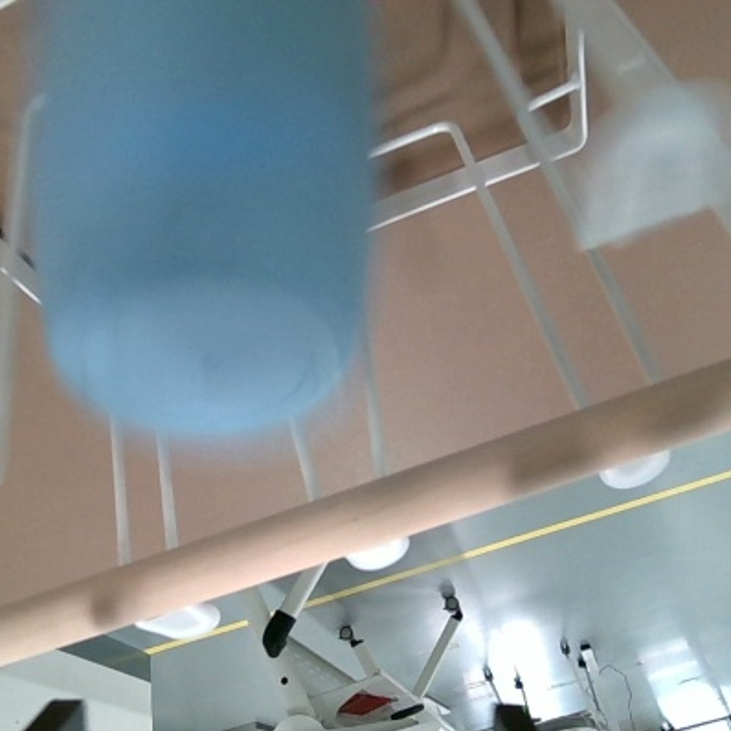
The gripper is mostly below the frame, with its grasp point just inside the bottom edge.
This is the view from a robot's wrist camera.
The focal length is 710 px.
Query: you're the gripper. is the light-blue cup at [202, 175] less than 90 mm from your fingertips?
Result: nope
